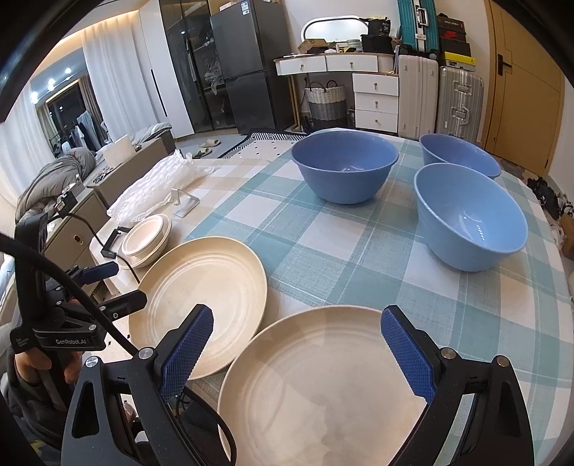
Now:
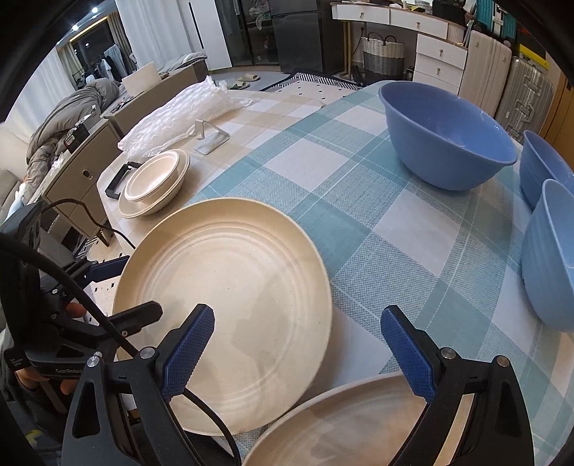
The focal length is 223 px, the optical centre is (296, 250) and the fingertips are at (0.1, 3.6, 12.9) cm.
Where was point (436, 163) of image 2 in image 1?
[339, 188]
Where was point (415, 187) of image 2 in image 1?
[329, 209]
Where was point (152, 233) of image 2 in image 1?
[149, 272]
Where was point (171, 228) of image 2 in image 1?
[162, 266]
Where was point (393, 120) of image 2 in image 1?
[302, 170]
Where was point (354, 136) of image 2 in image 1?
[286, 184]
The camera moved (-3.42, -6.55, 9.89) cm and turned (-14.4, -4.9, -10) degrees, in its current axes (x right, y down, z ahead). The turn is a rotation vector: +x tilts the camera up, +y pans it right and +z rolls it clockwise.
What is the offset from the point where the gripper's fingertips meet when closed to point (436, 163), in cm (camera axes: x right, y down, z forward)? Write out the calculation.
In image 1: (339, 188)
Lens distortion: too large to triangulate
Estimated depth: about 16.2 cm
Right of the camera: about 12.8 cm
Down from the camera: about -8.0 cm
From the fingertips = (right, down, depth) - fingertips = (12.8, -8.0, 16.2) - (0.1, 3.6, 12.9) = (12.7, -11.6, 3.3) cm
Between the fingers? no
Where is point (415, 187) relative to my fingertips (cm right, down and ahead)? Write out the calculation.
In image 1: (329, 209)
Lens distortion: too large to triangulate
Estimated depth: about 21.3 cm
Right of the camera: about 13.1 cm
Down from the camera: about -6.9 cm
From the fingertips = (right, down, depth) - fingertips = (13.1, -6.9, 21.3) - (0.1, 3.6, 12.9) = (13.0, -10.5, 8.4) cm
Between the fingers? no
